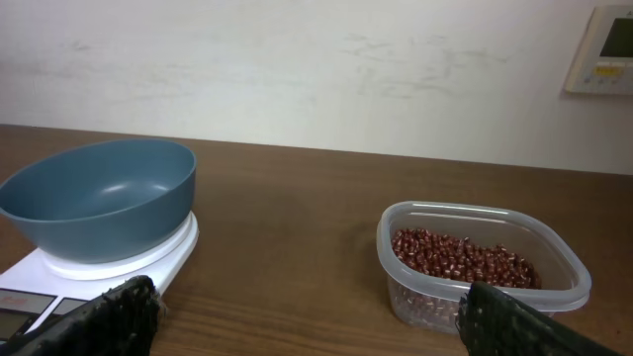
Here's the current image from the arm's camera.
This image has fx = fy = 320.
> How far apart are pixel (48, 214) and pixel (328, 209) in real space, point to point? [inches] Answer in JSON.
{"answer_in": 12.6}
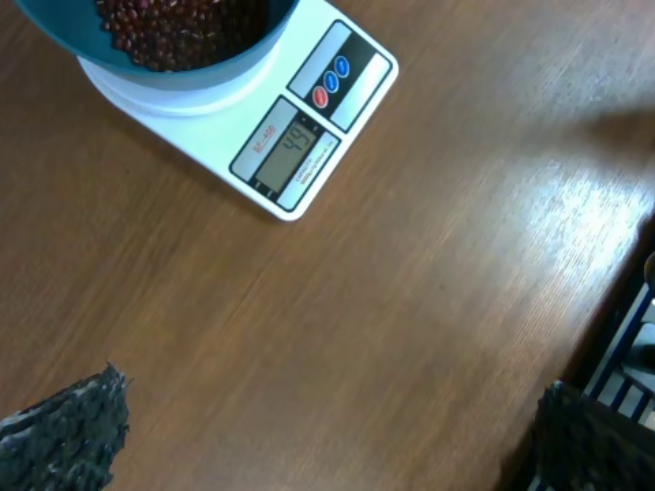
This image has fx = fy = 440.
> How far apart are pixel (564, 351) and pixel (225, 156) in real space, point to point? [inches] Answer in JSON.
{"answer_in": 12.3}
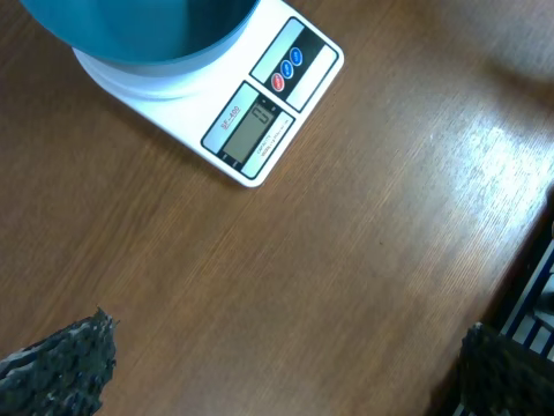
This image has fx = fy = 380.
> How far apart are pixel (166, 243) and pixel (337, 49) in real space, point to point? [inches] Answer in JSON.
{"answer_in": 9.1}
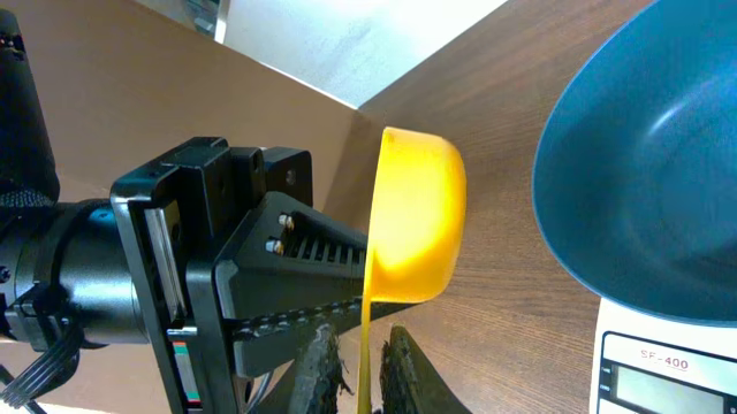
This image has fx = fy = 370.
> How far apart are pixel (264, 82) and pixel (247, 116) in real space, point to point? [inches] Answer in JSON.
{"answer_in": 3.9}
